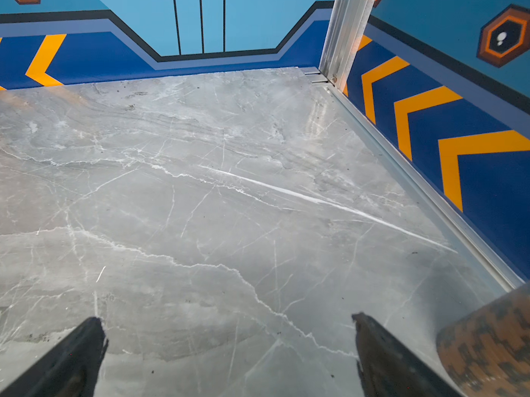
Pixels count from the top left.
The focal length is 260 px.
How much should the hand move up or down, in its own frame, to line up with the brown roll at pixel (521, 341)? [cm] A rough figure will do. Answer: 2 down
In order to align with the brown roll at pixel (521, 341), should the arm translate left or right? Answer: right
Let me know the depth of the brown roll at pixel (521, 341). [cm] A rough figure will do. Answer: 11
